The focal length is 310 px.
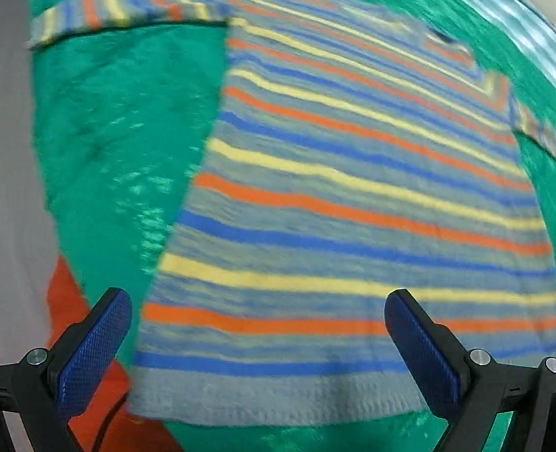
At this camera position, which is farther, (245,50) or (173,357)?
(245,50)

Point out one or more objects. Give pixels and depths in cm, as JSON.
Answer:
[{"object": "striped sweater", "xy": [359, 192], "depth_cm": 20.5}, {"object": "green bedspread", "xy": [101, 132], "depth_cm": 17.3}]

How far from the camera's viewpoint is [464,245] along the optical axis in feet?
0.712

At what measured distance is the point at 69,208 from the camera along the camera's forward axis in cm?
16.3

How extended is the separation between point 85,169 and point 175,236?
79 mm

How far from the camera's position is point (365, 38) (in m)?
0.308

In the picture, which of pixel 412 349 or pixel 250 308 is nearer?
pixel 412 349

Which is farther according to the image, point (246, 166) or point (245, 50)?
point (245, 50)

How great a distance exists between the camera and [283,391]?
0.140 metres

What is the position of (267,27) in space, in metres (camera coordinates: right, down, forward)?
(-0.008, -0.196, 0.259)

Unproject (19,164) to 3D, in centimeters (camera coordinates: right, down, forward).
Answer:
(-62.9, -13.8, 54.3)

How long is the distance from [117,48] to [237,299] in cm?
22.7

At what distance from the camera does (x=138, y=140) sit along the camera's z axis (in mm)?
177

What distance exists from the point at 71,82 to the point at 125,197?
12.5 cm

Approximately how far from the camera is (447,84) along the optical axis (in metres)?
0.322

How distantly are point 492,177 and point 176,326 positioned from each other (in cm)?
32.0

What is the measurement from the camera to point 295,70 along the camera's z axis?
24.1cm

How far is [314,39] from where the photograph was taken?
272mm
